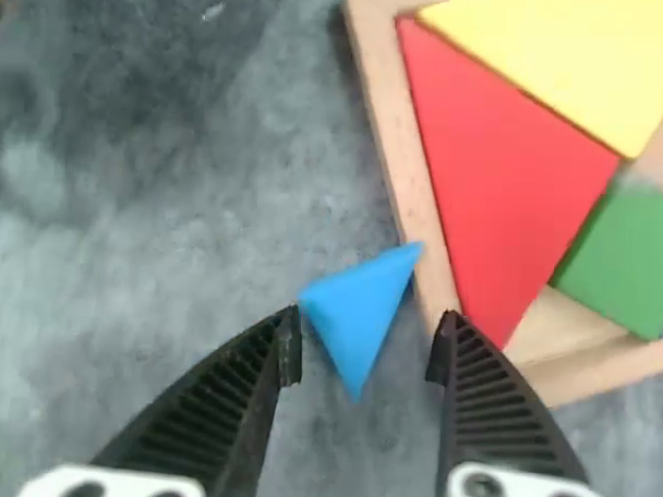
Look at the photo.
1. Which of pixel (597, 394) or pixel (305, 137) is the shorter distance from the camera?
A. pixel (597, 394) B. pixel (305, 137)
B
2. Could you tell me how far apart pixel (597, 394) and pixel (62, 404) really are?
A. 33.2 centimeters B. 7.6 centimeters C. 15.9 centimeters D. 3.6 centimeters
C
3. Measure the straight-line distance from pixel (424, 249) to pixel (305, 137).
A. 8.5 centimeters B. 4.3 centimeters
B
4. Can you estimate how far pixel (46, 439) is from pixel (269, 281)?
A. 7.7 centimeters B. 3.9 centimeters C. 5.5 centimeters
A
